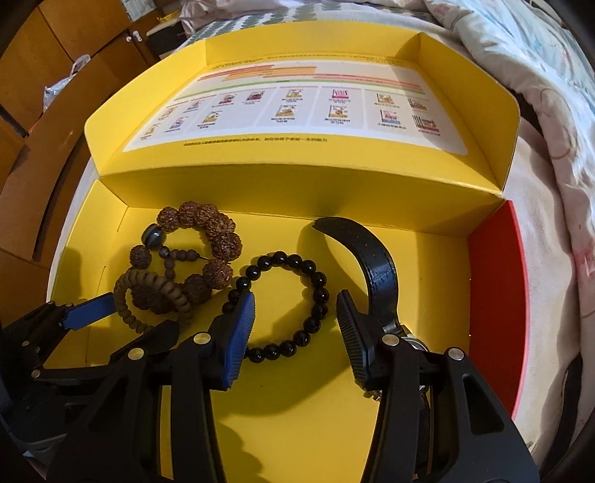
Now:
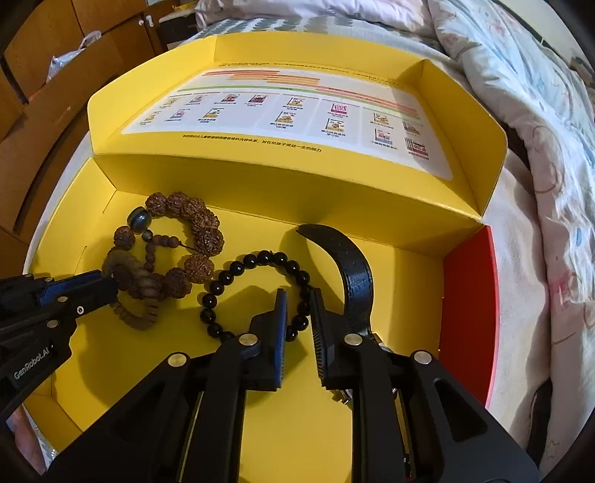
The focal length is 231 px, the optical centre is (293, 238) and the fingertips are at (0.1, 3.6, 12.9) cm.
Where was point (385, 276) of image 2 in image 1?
[409, 263]
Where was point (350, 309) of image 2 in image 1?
[374, 304]
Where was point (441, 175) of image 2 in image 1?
[455, 150]
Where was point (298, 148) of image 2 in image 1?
[302, 140]
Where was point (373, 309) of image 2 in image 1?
[399, 300]
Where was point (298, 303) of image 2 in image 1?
[313, 306]
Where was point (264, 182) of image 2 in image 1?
[273, 180]
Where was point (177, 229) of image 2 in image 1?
[193, 237]
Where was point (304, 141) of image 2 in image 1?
[308, 132]
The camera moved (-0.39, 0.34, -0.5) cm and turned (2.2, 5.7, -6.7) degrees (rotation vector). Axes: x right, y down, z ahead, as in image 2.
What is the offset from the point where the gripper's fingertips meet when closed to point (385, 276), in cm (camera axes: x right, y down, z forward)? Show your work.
Same point in image 1: (409, 263)
Lens distortion: small
Corrected for the turn = (409, 263) rotated by (-2.2, -5.7, 6.7) degrees = (378, 282)
Disparity in x = 378 - 385 = -7 px, too small to triangulate
Estimated depth: about 14.6 cm
Right of the camera: about 6.2 cm
Down from the camera: about 2.6 cm
From the fingertips = (right, down, depth) - fingertips = (6.2, 2.6, 14.6) - (0.1, 3.6, 12.9) = (6.1, -1.0, 1.7) cm
Would the fingertips close on that exact spot? no
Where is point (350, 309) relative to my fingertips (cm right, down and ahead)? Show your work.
Same point in image 1: (374, 304)
Lens distortion: small
Corrected for the turn = (374, 304) rotated by (-2.2, -5.7, 6.7) degrees = (341, 319)
Disparity in y = 319 - 309 = 10 px
Pixels from centre = 319 - 238 = 81 px
Depth = (focal length * move down - pixels from centre * move ahead) / disparity = (231 * 0.34 - 81 * (-0.5)) / 10 = (78.54 - (-40.5)) / 10 = 119.04 / 10 = 11.9 cm
Right of the camera: about 3.1 cm
Down from the camera: about 3.9 cm
From the fingertips = (right, down, depth) - fingertips = (3.1, 3.9, 11.9) - (0.1, 3.6, 12.9) = (3.0, 0.3, -1.0) cm
Would the fingertips close on that exact spot? maybe
